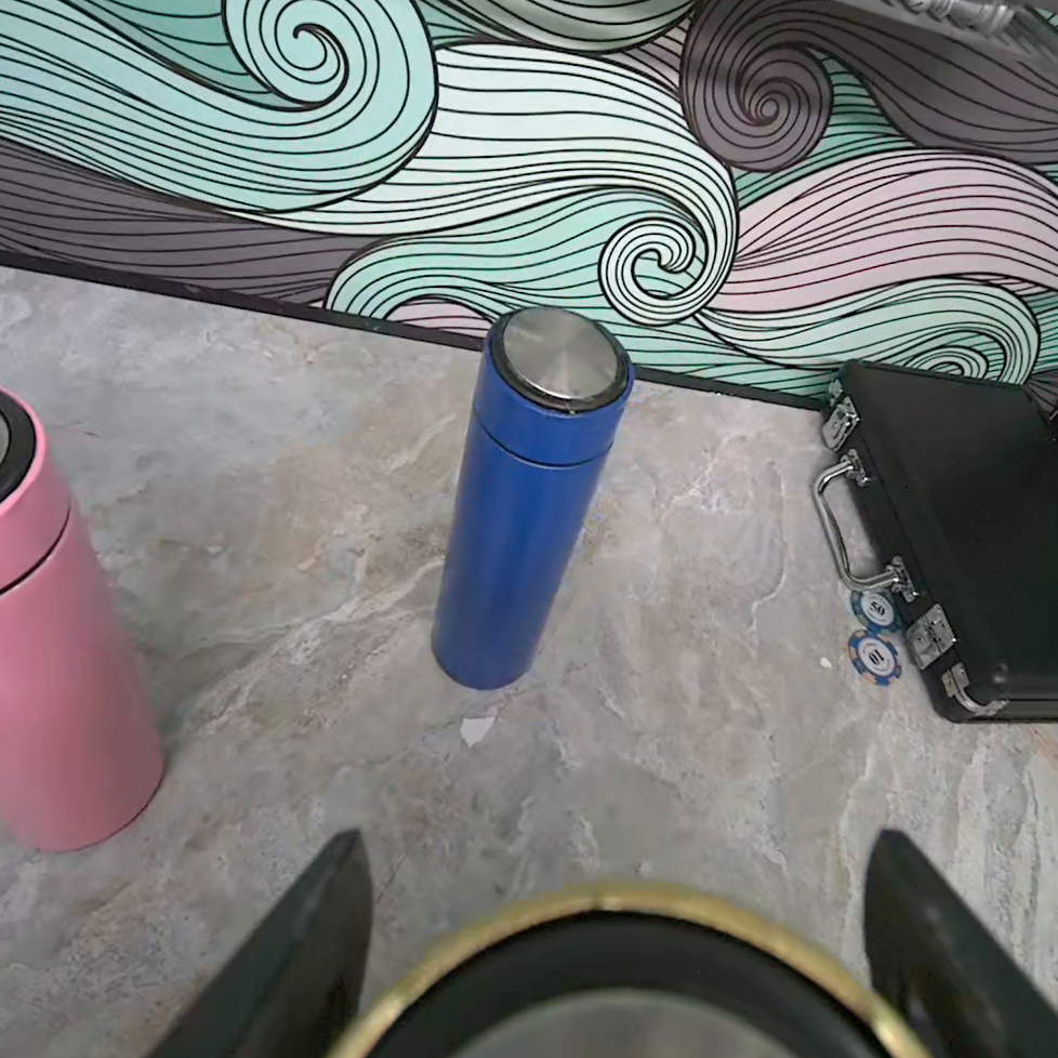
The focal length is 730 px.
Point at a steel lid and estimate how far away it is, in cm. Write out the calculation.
Pixel: (563, 361)
Edge pixels: (496, 327), (623, 391)
Size in the image = √((623 − 496)² + (391 − 327)²) = 142 px
True size ≈ 5.8 cm
Depth = focal length × true size ÷ size in the image = 730 × 5.8 ÷ 142 = 29.8 cm
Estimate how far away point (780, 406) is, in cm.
69.3
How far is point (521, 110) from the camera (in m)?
0.55
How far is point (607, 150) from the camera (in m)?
0.57
